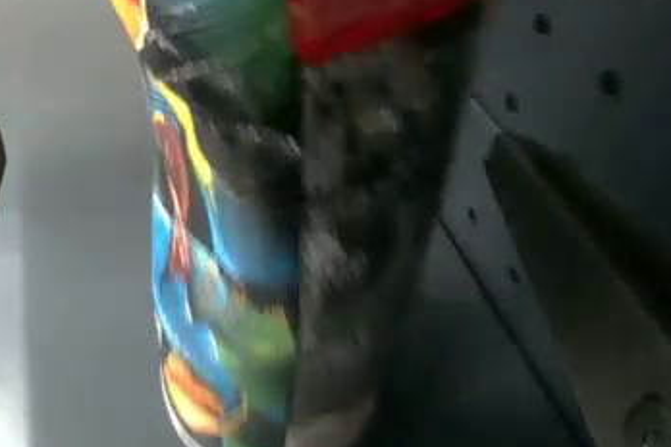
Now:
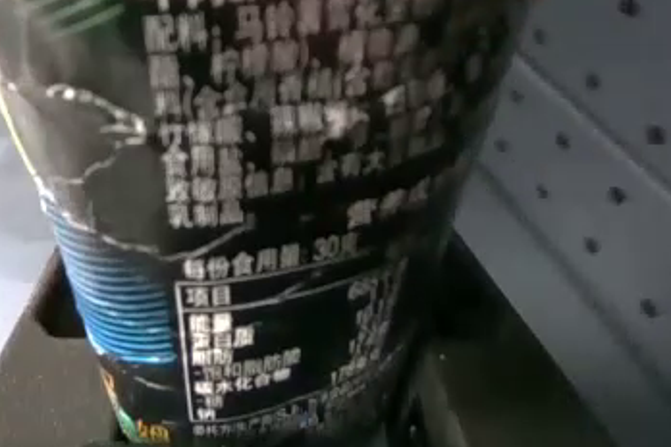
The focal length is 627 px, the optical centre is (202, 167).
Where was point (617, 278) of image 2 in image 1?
[489, 247]
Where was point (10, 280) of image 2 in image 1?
out of view
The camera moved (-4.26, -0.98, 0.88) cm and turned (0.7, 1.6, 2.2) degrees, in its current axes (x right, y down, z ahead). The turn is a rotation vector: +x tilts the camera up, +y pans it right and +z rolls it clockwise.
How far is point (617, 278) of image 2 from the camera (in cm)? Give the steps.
Match in image 1: (489, 247)
Lens distortion: small
Without the rotation = (489, 247) rotated by (-0.7, -1.6, -2.2) degrees = (471, 243)
Parallax in x = 471 - 617 = -146 px
Pixels from centre = 471 - 202 = 269 px
Depth = (focal length · move right - pixels from centre · move ahead) / parallax = (627 · (-4.26) - 269 · 0.88) / (-146) = (-2671.02 - 236.72) / (-146) = -2907.74 / (-146) = 19.9 cm
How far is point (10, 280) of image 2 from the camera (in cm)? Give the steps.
Match in image 1: out of view, so can't triangulate
Estimated depth ≈ 25.8 cm
